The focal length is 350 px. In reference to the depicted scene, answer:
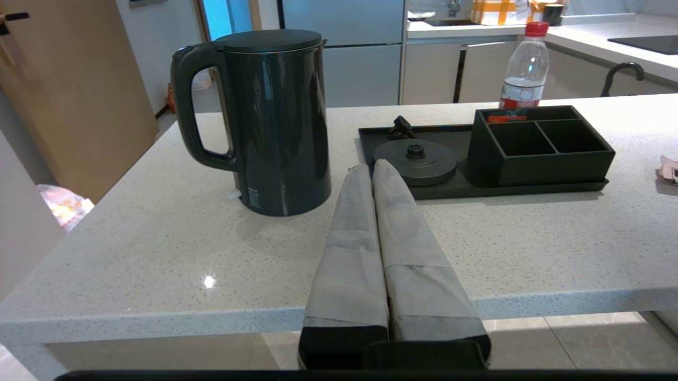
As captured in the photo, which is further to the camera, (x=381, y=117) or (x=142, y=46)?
(x=142, y=46)

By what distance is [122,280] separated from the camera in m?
0.41

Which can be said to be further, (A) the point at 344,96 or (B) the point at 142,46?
(B) the point at 142,46

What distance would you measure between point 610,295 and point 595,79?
1.55 meters

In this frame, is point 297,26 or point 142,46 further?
point 142,46

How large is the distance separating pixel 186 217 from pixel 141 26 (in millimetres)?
3791

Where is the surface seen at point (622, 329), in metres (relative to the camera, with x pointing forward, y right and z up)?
(1.300, 1.052, -0.511)

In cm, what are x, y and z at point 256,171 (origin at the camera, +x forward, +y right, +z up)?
(46.4, -11.4, 3.1)

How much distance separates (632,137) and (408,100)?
1.60 metres

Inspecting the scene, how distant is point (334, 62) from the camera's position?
200.1cm

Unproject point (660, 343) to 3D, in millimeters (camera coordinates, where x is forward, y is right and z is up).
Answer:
(1258, 1151, -542)

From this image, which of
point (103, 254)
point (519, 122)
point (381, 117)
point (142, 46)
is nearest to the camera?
point (103, 254)

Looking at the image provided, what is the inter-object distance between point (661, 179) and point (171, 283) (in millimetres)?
745

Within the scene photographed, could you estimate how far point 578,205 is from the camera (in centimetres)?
51.1

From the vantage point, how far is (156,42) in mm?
3704

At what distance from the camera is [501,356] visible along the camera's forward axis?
1.22 meters

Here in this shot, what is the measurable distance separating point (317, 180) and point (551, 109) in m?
0.42

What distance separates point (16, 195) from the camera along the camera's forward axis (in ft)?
5.02

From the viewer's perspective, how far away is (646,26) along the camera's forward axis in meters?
1.77

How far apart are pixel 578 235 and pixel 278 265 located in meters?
0.39

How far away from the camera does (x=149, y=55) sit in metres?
3.54

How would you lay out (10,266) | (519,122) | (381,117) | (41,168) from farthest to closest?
(41,168)
(10,266)
(381,117)
(519,122)

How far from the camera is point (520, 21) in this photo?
2043 mm
